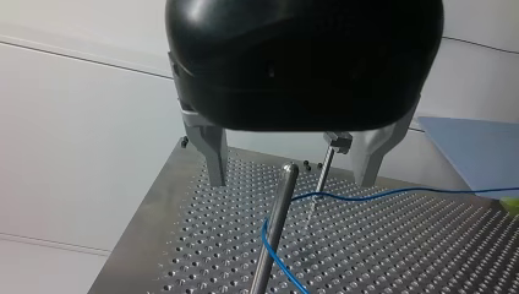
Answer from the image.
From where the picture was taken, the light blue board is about one hundred four centimetres away.
